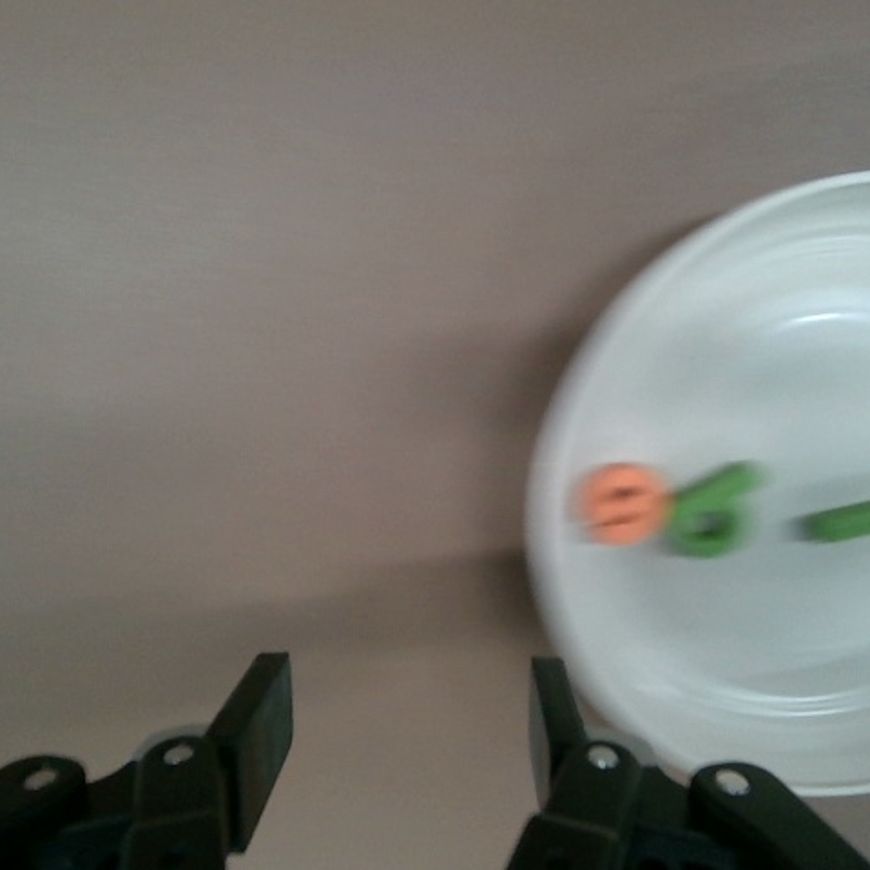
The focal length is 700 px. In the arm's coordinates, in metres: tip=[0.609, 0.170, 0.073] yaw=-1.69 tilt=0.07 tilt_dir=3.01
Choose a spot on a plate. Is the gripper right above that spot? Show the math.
Plate: at (836, 336)
Going straight down, the gripper lands at: (425, 572)
Gap right in the image ≈ 0.130 m
Gap up in the image ≈ 0.079 m
Image right, in the arm's axes = (cos(yaw), sin(yaw)) = (cos(-1.69), sin(-1.69)) = (-0.119, -0.993)
Image up, in the arm's axes = (-sin(yaw), cos(yaw)) = (0.993, -0.119)
Move = gap right × image right + gap up × image up = 0.130 × (-0.119, -0.993) + 0.079 × (0.993, -0.119) = (0.063, -0.138) m
Goal = tip + move = (0.609, 0.170) + (0.063, -0.138) = (0.672, 0.032) m
Length of the move = √(0.063² + (-0.138)²) = 0.152 m
Lined up (within 0.02 m)? 0.152 ≥ 0.02, so no
